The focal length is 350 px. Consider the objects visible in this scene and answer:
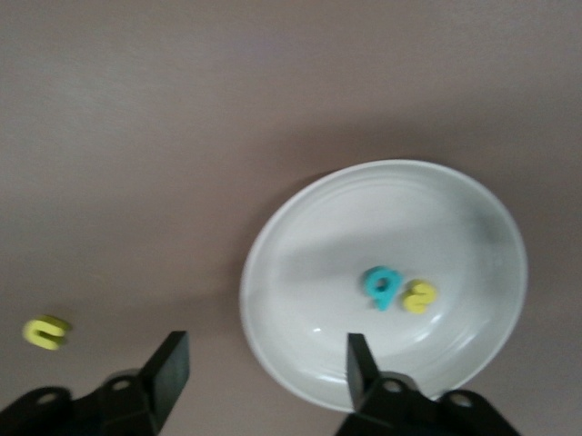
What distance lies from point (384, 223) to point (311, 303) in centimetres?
8.1

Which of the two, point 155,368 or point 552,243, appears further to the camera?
point 552,243

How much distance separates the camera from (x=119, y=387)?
0.357ft

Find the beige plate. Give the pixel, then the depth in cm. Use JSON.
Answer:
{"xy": [300, 264], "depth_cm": 25.6}

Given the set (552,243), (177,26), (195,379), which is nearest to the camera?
(177,26)

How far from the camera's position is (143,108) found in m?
0.227

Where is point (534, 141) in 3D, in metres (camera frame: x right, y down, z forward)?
(0.167, -0.054, 0.241)

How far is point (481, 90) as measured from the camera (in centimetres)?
23.0

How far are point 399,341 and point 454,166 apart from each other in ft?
0.465

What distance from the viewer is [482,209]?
0.775 feet

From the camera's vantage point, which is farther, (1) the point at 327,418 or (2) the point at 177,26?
(1) the point at 327,418

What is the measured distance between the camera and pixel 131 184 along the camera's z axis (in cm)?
24.2

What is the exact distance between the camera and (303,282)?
0.856 ft

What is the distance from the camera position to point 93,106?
226 mm

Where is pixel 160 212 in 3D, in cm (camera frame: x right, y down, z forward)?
(-9.4, -0.5, 24.9)

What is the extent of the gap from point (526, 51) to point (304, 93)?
14.4cm

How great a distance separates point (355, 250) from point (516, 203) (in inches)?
4.82

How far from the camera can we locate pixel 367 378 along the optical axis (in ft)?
0.384
